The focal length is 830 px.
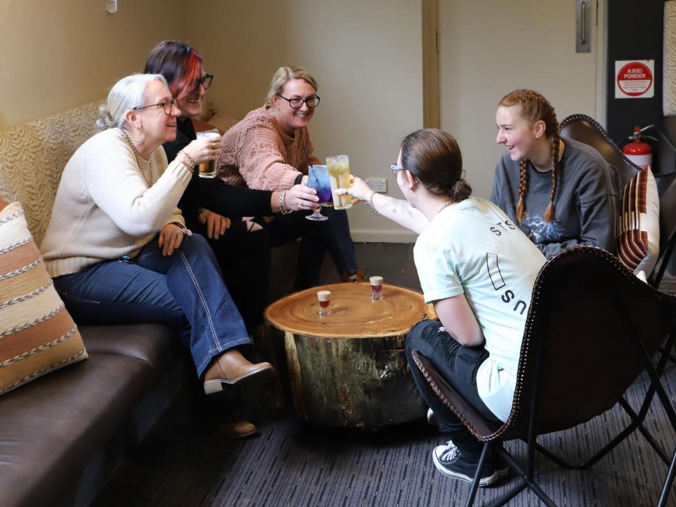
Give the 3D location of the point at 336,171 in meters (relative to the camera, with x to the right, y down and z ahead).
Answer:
(0.00, -0.25, 2.53)

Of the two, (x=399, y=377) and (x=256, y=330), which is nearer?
(x=399, y=377)

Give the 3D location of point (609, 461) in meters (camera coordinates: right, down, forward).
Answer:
(0.78, 0.60, 2.39)

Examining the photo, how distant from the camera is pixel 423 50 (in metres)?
4.50

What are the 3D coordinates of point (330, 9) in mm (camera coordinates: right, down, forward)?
(-41, -1307, 4477)

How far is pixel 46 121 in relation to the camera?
306 cm

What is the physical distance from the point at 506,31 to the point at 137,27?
207cm

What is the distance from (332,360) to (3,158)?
4.15 feet

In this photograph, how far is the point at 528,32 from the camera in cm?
474

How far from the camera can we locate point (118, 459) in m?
2.50

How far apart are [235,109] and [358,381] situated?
8.70 feet

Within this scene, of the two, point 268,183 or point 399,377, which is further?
point 268,183

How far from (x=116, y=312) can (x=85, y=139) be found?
1.02 meters

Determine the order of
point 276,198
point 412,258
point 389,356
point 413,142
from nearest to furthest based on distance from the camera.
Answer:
point 413,142, point 389,356, point 276,198, point 412,258

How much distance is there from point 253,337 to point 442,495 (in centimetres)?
119

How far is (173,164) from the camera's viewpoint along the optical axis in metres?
2.55

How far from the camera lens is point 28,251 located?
2.23m

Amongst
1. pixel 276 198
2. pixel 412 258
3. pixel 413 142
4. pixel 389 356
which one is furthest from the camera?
pixel 412 258

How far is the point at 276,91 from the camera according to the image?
3221 millimetres

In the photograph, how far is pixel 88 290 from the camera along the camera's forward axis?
8.49 feet

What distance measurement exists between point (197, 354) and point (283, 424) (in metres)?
0.39

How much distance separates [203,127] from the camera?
3.98 m

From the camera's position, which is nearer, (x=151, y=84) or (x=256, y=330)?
(x=151, y=84)
